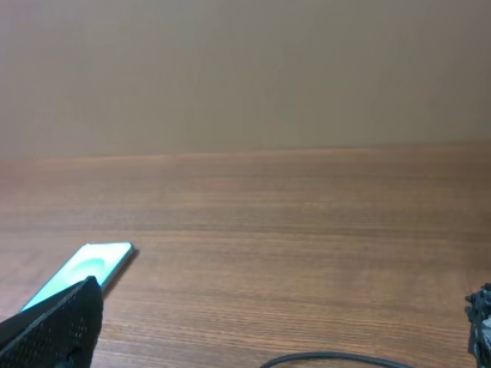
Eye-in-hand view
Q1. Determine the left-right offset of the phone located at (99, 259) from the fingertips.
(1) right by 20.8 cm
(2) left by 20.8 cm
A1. 2

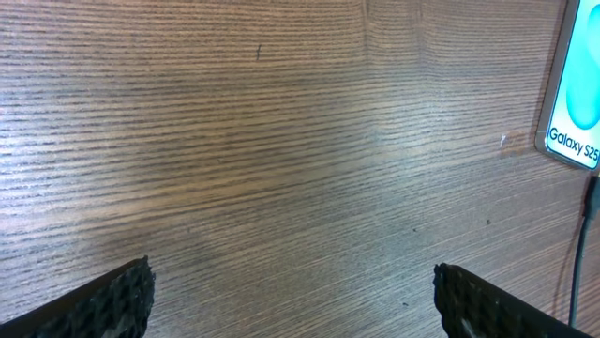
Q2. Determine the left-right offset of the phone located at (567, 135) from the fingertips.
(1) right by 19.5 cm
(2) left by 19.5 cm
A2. 1

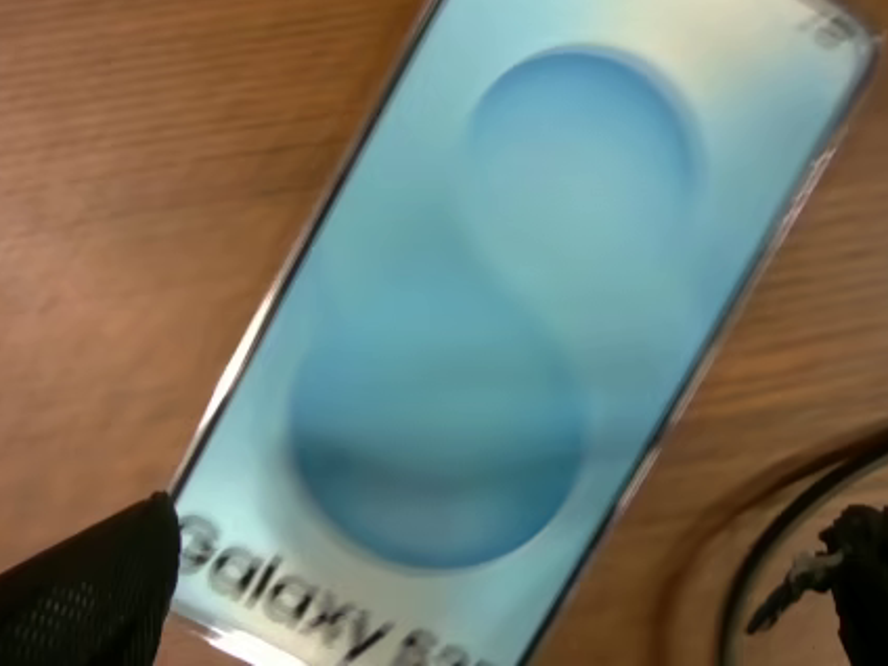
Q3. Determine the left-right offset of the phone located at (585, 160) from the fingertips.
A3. right by 1.3 cm

